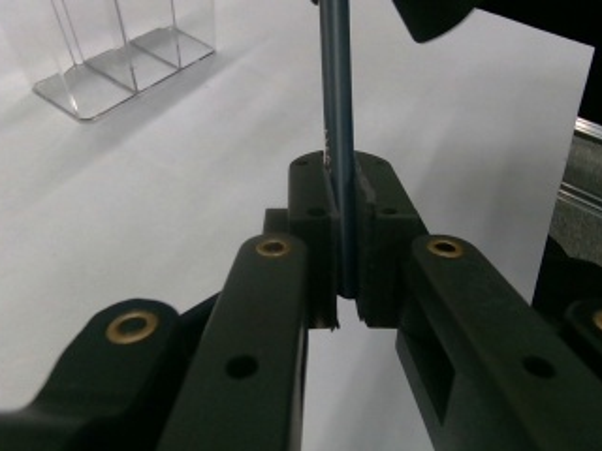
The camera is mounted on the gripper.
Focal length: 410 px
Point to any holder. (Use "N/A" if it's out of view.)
(119, 57)
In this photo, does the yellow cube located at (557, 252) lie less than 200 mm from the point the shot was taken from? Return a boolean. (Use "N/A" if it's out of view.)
N/A
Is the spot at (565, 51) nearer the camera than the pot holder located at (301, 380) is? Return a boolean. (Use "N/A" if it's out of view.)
N/A
